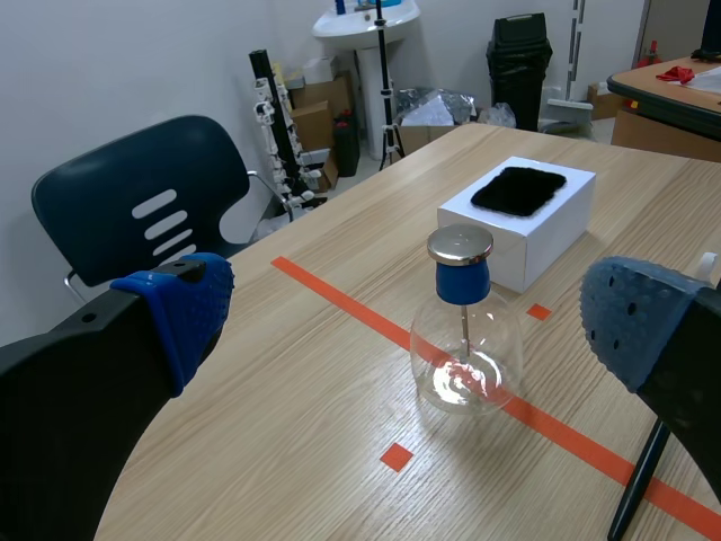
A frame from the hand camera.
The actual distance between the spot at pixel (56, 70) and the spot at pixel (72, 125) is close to 5 in.
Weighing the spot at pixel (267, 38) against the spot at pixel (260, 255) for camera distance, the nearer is the spot at pixel (260, 255).
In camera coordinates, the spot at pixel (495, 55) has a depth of 93 in.
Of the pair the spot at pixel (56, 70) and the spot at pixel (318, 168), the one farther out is the spot at pixel (318, 168).
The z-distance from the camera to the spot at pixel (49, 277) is 37 in.
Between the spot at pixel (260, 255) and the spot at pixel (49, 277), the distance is 24 in.
